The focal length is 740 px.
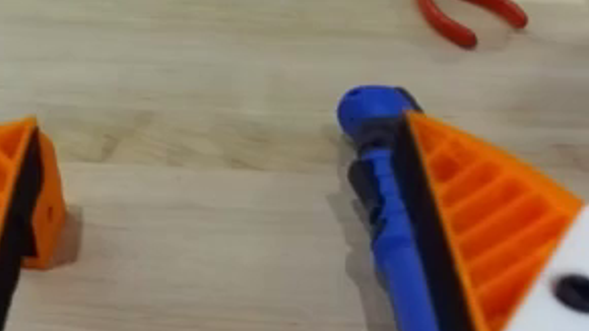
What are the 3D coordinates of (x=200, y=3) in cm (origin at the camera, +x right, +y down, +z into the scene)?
(-6.8, -11.8, 52.7)

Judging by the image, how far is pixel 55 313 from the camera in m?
0.333

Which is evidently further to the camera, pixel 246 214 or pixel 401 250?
pixel 246 214

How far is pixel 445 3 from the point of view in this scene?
544mm

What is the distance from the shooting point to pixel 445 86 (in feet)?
1.548

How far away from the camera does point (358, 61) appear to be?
0.486m

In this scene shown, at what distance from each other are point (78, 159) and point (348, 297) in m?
0.165

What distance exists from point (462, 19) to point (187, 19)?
192 millimetres

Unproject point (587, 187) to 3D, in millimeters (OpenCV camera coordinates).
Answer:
(153, 11, 416)

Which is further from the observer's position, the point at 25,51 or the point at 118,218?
the point at 25,51

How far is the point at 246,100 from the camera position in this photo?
1.475ft

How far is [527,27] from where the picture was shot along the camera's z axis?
52.5 centimetres

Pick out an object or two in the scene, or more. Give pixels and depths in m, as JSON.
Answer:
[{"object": "screwdriver", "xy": [393, 267], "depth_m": 0.328}]

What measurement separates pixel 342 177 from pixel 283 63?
0.350ft

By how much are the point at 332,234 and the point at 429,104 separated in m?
0.124

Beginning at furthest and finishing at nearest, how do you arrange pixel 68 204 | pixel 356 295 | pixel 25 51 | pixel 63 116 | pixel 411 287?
pixel 25 51 → pixel 63 116 → pixel 68 204 → pixel 356 295 → pixel 411 287

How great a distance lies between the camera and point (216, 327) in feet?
1.099

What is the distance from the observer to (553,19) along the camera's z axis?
21.09 inches
